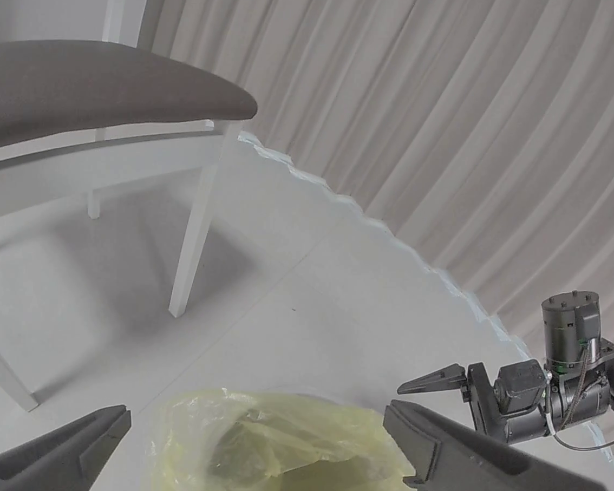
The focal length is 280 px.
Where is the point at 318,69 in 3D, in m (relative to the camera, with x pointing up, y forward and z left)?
(0.845, 1.251, -0.084)

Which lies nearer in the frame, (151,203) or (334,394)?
(334,394)

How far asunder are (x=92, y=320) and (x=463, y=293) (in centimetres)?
151.3

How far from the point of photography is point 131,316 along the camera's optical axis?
1.563 ft

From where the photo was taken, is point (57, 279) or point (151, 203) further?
point (151, 203)

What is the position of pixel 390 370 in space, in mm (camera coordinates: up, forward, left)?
(-331, 722, -236)

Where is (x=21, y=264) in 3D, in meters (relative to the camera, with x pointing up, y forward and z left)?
(-0.027, 0.406, 0.604)

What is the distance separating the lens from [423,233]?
1.344 metres

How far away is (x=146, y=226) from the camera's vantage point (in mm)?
679

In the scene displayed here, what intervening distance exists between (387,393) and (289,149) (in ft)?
4.051

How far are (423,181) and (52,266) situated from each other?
1.379 meters

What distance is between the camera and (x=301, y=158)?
1.410 meters

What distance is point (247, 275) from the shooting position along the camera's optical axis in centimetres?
72.8

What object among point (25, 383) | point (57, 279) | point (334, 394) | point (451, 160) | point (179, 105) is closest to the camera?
point (179, 105)

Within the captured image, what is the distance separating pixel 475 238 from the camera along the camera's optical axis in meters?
1.267

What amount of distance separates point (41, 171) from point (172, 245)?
55.5 cm

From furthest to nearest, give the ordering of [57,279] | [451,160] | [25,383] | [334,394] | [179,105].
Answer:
1. [451,160]
2. [334,394]
3. [57,279]
4. [25,383]
5. [179,105]

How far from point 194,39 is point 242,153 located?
2.627ft

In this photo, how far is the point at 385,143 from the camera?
1285 mm

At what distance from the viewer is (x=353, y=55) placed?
1.130m

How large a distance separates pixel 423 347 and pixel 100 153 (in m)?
0.968

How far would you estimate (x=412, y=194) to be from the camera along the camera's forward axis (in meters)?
1.292

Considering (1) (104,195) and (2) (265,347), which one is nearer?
(2) (265,347)
